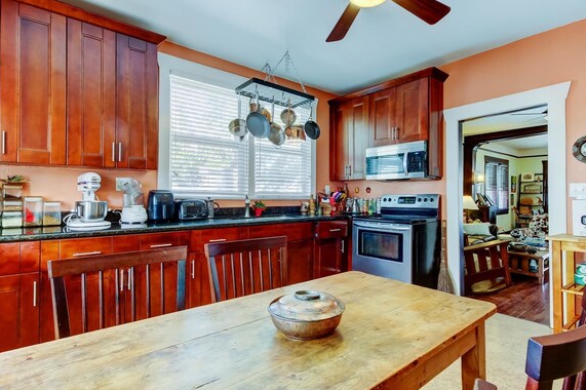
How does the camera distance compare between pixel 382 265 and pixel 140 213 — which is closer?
pixel 140 213

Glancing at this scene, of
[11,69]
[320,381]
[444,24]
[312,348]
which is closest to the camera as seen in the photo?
[320,381]

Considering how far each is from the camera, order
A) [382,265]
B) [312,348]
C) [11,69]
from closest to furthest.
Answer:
[312,348] → [11,69] → [382,265]

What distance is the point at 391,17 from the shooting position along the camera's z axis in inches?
98.2

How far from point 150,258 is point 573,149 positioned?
3.23 metres

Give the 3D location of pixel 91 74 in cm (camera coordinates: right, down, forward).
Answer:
(-152, -92, 235)

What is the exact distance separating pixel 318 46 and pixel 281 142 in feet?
3.47

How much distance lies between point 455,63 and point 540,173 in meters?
6.81

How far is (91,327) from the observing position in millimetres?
1997

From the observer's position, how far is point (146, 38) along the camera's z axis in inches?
102

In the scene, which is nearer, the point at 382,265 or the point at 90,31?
the point at 90,31

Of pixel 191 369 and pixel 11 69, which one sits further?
pixel 11 69

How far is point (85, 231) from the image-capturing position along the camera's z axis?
2012 mm

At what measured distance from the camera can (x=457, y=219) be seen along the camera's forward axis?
10.8 ft

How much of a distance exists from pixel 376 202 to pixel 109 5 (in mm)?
3418

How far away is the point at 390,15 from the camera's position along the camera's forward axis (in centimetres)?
246

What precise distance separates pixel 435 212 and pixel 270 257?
2440mm

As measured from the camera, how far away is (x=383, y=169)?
367cm

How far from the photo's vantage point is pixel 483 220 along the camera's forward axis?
6.22 m

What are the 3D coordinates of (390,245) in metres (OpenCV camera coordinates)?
(0.98, 0.51, 3.15)

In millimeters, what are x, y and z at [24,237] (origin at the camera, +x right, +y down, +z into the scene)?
(-1534, 241, 1803)

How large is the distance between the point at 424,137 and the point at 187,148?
2456 millimetres

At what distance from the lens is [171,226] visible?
2382mm
